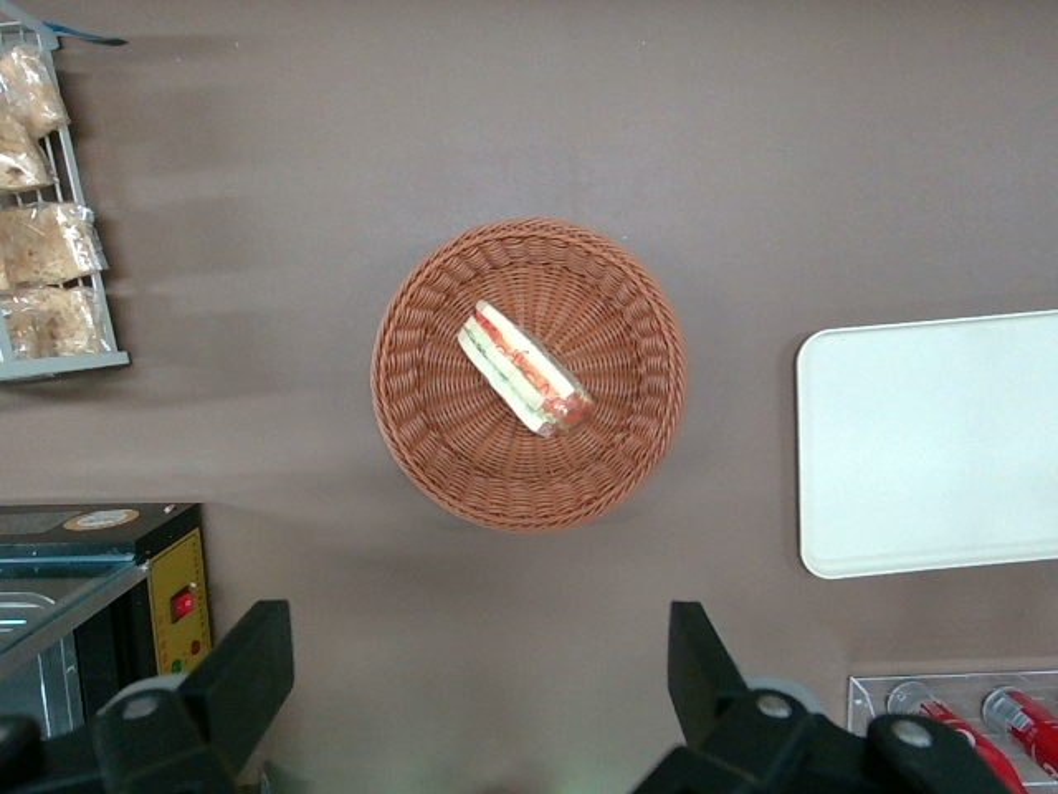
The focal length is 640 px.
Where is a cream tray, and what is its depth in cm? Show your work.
Position in the image: (924, 447)
Opposite edges: (919, 323), (940, 568)
Size in pixels = sqrt((940 - 919)^2 + (568 - 323)^2) = 246 px
Real size ≈ 25.2 cm
Distance from the camera = focal length * real size / size in pixels = 640 * 25.2 / 246 = 65.6 cm
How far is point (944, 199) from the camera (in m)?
0.60
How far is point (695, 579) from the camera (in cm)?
66.2
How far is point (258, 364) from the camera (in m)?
0.62
